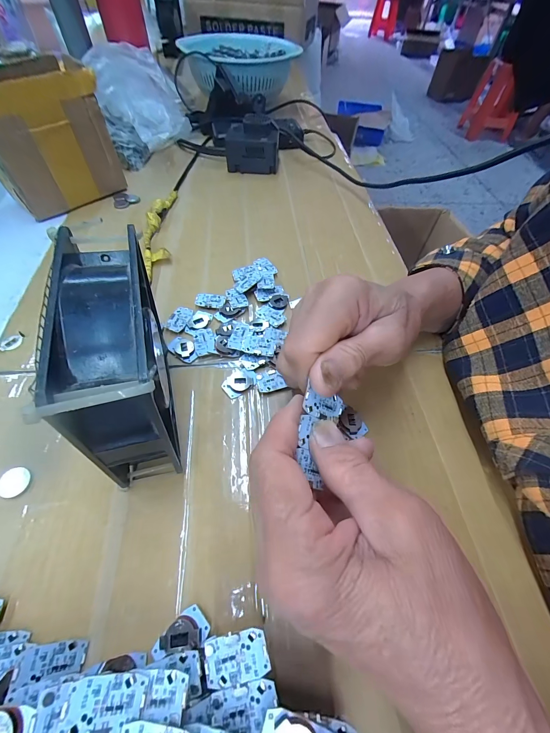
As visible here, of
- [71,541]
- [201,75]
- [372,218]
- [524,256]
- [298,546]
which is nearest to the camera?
[298,546]

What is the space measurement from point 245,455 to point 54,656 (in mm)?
139

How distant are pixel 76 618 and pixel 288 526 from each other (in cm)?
15.1

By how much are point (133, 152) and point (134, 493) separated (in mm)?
490

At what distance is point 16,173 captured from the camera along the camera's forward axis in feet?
1.079

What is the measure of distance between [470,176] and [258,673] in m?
2.697

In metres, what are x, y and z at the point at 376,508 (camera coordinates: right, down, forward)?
(0.040, 0.056, 0.118)

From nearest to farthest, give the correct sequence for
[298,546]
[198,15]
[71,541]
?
[298,546] < [71,541] < [198,15]

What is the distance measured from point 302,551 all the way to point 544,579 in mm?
173

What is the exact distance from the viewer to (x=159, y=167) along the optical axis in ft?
1.552

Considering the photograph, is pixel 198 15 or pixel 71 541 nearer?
pixel 71 541

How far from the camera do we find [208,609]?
16.9 centimetres

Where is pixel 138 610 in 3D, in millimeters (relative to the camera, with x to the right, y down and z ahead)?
(-77, 138, 168)

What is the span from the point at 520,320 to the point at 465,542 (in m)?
0.159

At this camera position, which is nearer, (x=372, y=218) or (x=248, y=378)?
(x=248, y=378)

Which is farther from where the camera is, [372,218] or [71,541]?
[372,218]

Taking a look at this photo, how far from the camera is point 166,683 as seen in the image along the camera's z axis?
0.129 meters

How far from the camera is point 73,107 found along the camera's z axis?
0.322 m

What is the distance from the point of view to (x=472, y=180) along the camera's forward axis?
1976 millimetres

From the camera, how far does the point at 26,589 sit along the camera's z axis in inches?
6.85

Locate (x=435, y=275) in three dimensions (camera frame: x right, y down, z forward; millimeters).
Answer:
(137, -78, 255)

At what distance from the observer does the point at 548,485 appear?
17.1 cm

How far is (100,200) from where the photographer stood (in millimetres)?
395
